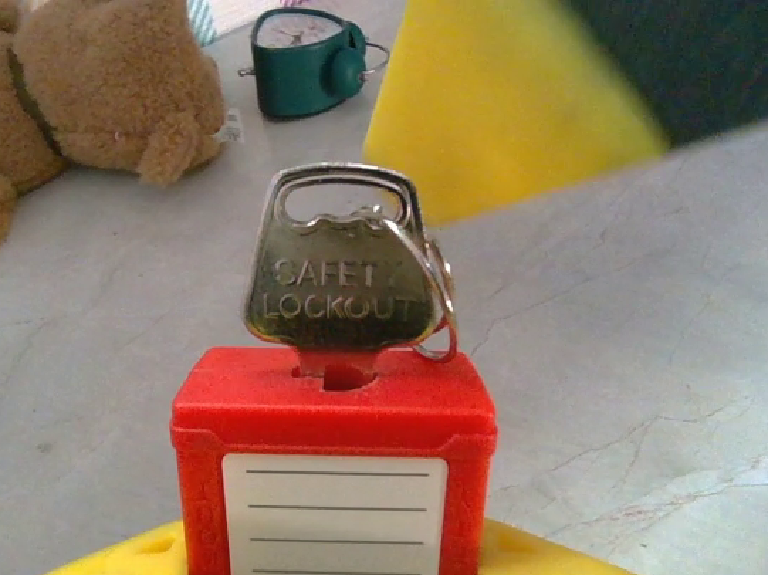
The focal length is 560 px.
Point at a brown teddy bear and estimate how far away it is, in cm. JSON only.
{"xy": [3, 100], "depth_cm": 37.7}
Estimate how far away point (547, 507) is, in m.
0.223
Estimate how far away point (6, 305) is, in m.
0.347
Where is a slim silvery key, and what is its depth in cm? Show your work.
Pixel: (354, 283)
Edges: (348, 353), (357, 163)
Span in the image = sqrt((357 - 348)^2 + (353 - 163)^2) = 190 px
True span ≈ 2.5 cm
Depth = focal length * true span / span in the image = 560 * 2.5 / 190 = 7.4 cm
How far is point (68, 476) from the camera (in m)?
0.261
